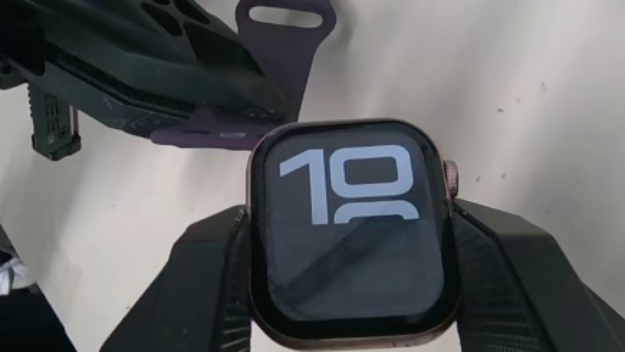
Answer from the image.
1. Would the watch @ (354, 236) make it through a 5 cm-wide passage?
yes
